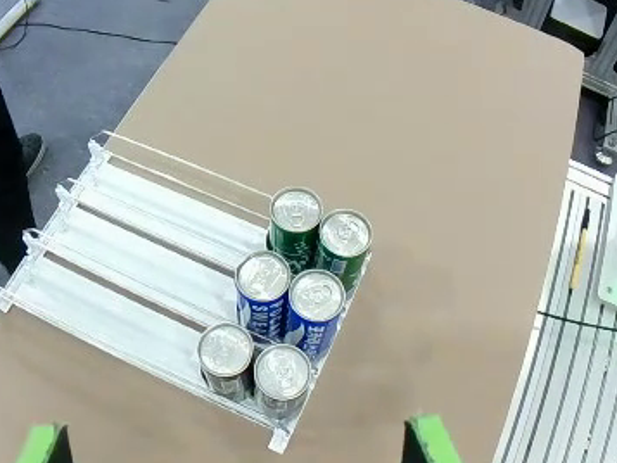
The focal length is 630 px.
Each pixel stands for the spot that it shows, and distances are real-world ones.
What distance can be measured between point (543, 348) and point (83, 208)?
66.1cm

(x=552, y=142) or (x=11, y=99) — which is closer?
(x=552, y=142)

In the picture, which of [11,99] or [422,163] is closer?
[422,163]

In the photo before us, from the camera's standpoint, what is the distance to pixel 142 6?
85.09 inches

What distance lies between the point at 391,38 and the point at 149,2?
5.069 ft

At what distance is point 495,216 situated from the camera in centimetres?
78.7

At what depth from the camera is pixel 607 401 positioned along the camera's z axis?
2.688 feet

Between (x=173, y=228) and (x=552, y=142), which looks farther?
(x=552, y=142)

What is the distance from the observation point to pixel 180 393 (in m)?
0.652

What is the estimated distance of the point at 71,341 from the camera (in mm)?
667

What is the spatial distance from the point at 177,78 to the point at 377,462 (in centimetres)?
57.8

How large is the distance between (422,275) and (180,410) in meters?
0.322

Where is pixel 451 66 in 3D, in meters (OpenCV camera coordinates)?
(0.220, -0.247, 0.904)

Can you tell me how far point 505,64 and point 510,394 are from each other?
510 mm

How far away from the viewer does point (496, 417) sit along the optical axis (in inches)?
26.19

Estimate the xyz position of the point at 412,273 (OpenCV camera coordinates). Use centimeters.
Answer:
(12.5, 5.0, 73.9)

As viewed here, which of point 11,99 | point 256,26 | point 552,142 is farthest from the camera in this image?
point 11,99

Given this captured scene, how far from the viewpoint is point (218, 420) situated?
64.2cm

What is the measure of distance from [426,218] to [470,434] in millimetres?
272

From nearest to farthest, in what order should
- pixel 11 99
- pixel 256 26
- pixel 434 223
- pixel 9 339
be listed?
pixel 9 339 < pixel 434 223 < pixel 256 26 < pixel 11 99

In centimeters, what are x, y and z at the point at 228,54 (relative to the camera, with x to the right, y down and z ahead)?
(-11.3, -26.0, 88.2)

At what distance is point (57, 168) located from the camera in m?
1.822

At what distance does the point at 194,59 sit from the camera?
2.866 ft
